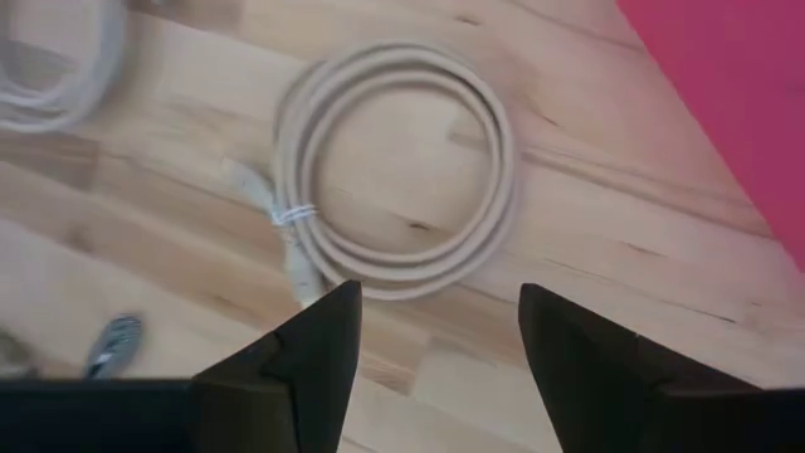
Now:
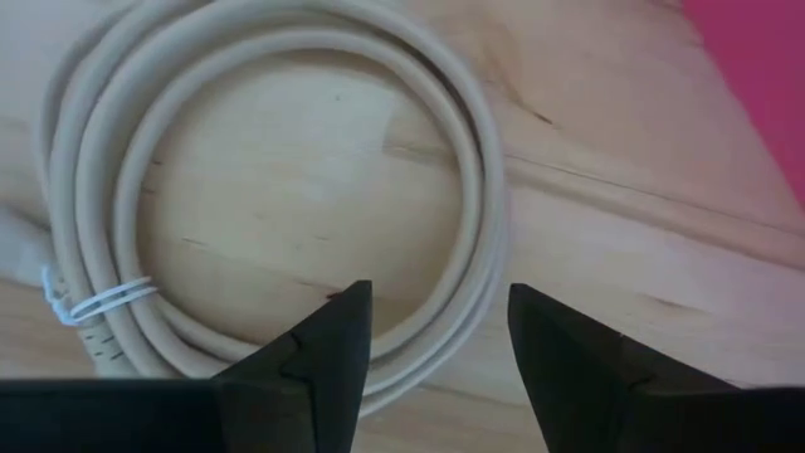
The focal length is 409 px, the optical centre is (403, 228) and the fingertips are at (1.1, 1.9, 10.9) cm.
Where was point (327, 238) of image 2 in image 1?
[410, 191]
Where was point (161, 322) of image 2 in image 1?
[321, 231]
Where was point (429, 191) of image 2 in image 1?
[471, 165]
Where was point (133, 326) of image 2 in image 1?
[307, 230]
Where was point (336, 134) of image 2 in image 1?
[421, 129]
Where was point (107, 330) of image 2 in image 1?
[295, 230]
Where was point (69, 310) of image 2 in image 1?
[276, 219]
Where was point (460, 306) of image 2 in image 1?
[481, 233]
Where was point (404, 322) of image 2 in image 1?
[445, 242]
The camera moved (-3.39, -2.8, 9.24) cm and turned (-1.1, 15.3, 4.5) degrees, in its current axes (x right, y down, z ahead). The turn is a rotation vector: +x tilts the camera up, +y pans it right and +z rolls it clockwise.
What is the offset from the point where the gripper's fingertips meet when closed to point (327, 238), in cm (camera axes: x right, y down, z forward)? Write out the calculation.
In image 1: (410, 191)
Lens distortion: small
With the camera's turn undone = (410, 191) rotated by (1.1, -15.3, -4.5) degrees = (295, 186)
Shift in y = 186 - 238 = -52 px
Pixels from centre = 186 - 228 = -42 px
Depth = (focal length · move down - pixels from centre · move ahead) / shift = (409 · (-2.8) - (-42) · 9.24) / (-52) = (-1145.2 - (-388.08)) / (-52) = -757.12 / (-52) = 14.6 cm
Right of the camera = (x - centre x) · depth / focal length = (327 - 403) · 14.6 / 409 = -2.7 cm
Down from the camera = (y - centre y) · depth / focal length = (238 - 228) · 14.6 / 409 = 0.4 cm
From the fingertips = (right, down, depth) - fingertips = (-2.7, 0.4, 14.6) - (1.1, 1.9, 10.9) = (-3.8, -1.5, 3.7) cm
Between the fingers? no
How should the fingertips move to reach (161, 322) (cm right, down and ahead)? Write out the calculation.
In image 1: (321, 231)
Lens distortion: small
With the camera's turn undone = (321, 231) rotated by (1.1, -15.3, -4.5) degrees = (198, 235)
Shift in y = 235 - 322 = -87 px
Pixels from centre = 235 - 228 = 7 px
Depth = (focal length · move down - pixels from centre · move ahead) / shift = (409 · (-2.8) - 7 · 9.24) / (-87) = (-1145.2 - 64.68) / (-87) = -1209.88 / (-87) = 13.9 cm
Right of the camera = (x - centre x) · depth / focal length = (161 - 403) · 13.9 / 409 = -8.2 cm
Down from the camera = (y - centre y) · depth / focal length = (322 - 228) · 13.9 / 409 = 3.2 cm
From the fingertips = (right, down, depth) - fingertips = (-8.2, 3.2, 13.9) - (1.1, 1.9, 10.9) = (-9.3, 1.3, 3.0) cm
Between the fingers? no
